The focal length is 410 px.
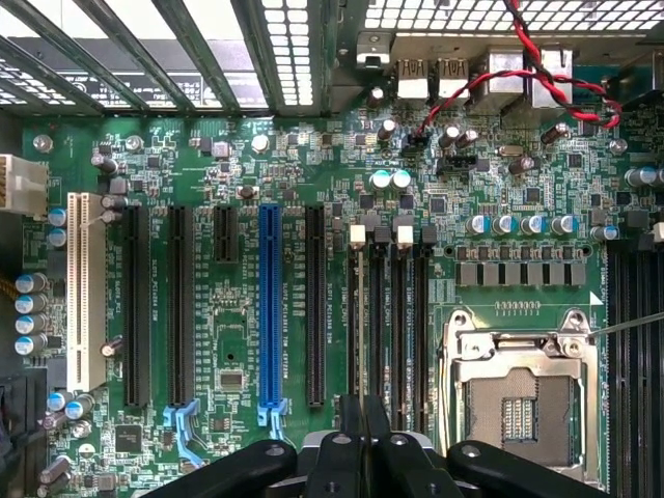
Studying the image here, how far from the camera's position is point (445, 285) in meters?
0.192

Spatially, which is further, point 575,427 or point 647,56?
point 575,427

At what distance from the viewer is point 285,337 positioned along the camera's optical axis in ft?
0.625

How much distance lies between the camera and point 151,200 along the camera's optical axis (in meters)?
0.189

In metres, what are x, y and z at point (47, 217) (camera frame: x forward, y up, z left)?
(0.186, 0.017, 0.131)

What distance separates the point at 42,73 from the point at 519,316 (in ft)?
0.729

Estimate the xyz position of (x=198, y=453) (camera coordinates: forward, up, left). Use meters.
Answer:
(0.188, -0.093, 0.062)

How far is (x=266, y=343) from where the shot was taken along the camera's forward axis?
0.600ft

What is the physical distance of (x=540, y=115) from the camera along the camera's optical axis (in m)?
0.175

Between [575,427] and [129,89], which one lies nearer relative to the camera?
[129,89]

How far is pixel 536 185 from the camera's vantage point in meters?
0.194

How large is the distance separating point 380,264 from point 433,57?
3.63 inches

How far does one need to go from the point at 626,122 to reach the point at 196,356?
234 millimetres

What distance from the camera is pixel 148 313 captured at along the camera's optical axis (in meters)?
0.187

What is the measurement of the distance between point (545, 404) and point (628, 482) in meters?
0.054

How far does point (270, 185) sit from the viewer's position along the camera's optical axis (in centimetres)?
19.1
